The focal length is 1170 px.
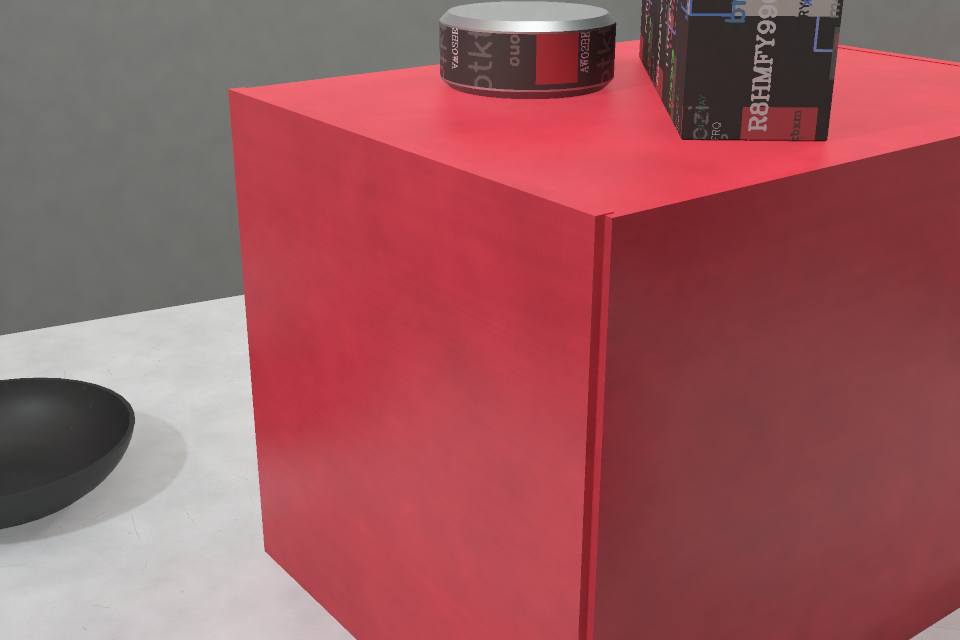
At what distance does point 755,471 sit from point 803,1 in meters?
0.18

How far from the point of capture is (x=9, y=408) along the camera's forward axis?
0.76 meters

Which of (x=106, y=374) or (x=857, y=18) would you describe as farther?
(x=857, y=18)

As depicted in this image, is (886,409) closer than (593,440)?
No

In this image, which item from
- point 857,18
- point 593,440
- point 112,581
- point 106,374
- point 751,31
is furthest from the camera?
point 857,18

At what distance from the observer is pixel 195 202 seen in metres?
3.16

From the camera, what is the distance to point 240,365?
0.89 meters

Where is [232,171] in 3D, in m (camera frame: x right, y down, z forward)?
(-0.671, -0.402, 3.159)

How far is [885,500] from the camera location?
0.52m

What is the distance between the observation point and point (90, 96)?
2978 mm

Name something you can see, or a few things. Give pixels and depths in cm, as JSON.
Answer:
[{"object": "can", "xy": [527, 49], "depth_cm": 52.6}]

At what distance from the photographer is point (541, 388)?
1.338 feet

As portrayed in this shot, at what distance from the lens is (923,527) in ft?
1.82

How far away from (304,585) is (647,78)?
1.046ft

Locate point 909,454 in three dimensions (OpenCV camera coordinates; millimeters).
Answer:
(193, 61, 525)

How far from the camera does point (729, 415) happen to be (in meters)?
0.43

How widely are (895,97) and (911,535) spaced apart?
20.6 centimetres

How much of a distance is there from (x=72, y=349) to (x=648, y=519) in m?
0.63
